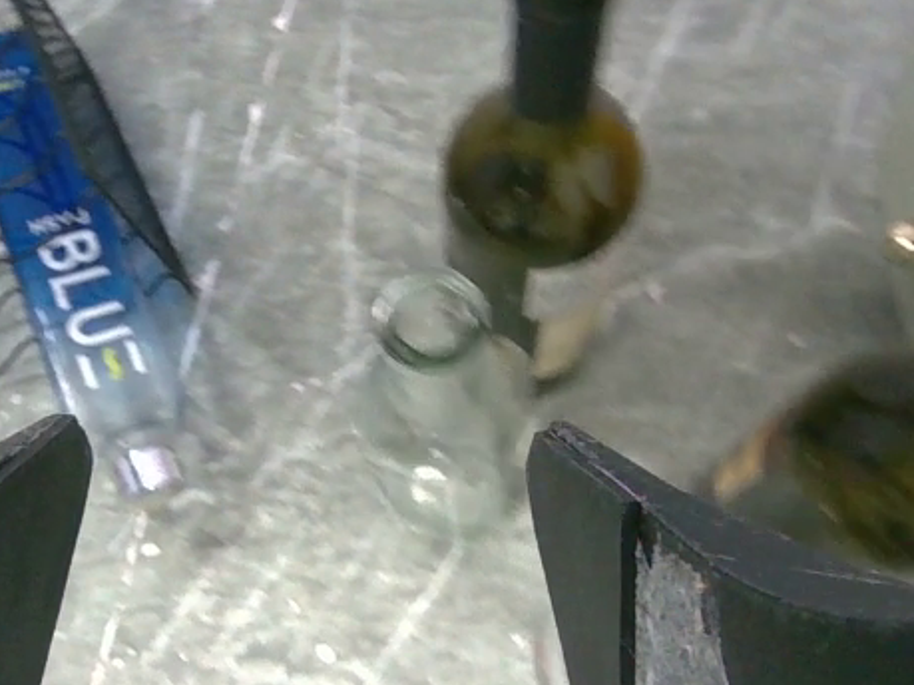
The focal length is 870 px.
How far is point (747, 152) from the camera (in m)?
0.508
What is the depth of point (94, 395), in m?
0.426
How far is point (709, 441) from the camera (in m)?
0.454
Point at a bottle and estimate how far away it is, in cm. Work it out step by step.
Pixel: (544, 148)
Edge pixels: (465, 112), (641, 171)
Size in the image = √((641 − 465)² + (171 − 112)²) = 186 px
Actual size ≈ 6.5 cm
Distance from the camera = focal length × actual size ÷ size in the image = 870 × 6.5 ÷ 186 = 30.4 cm
